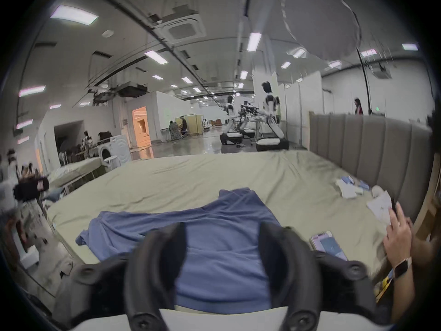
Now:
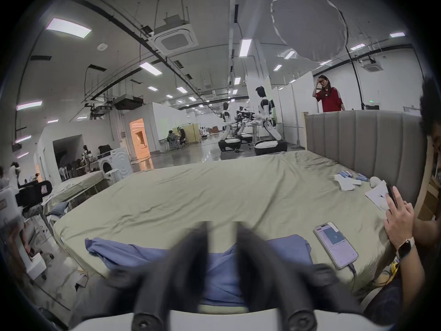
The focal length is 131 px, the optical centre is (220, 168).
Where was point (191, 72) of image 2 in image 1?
[197, 63]
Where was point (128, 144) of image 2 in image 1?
[129, 132]
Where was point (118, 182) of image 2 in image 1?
[115, 170]
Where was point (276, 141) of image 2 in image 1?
[278, 139]
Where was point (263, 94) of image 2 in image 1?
[269, 90]
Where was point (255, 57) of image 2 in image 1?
[264, 52]
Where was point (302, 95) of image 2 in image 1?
[308, 94]
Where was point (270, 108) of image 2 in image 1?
[275, 105]
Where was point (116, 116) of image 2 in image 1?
[119, 103]
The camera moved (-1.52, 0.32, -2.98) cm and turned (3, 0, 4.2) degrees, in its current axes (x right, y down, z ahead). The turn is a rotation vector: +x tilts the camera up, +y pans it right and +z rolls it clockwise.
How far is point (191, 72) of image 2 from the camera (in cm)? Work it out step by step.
In image 1: (197, 63)
Lens distortion: too large to triangulate
Depth ≈ 693.5 cm
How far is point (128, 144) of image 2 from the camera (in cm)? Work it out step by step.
In image 1: (129, 132)
Lens distortion: too large to triangulate
Depth ≈ 684.0 cm
